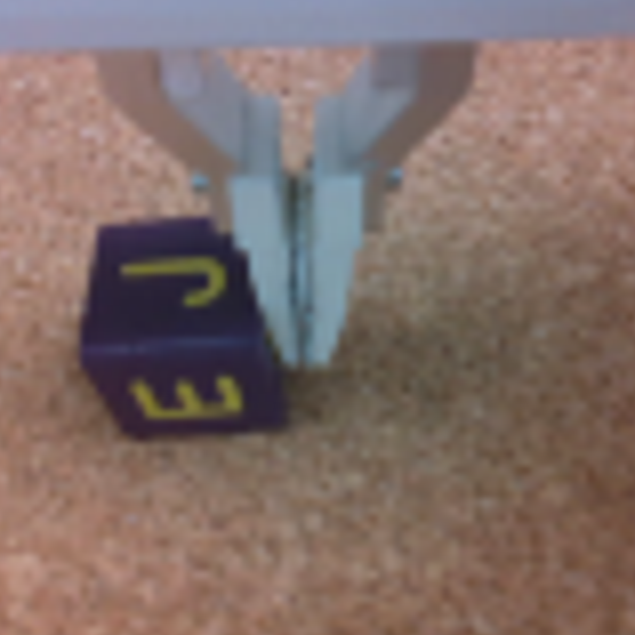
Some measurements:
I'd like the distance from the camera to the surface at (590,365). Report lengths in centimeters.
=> 18.8 cm
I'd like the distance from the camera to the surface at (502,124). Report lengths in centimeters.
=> 23.5 cm
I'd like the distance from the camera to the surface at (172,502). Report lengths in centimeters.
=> 17.9 cm
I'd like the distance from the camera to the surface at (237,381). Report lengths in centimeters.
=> 24.8 cm
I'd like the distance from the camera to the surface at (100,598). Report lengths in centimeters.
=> 16.8 cm
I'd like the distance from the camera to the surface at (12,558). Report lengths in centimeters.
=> 17.5 cm
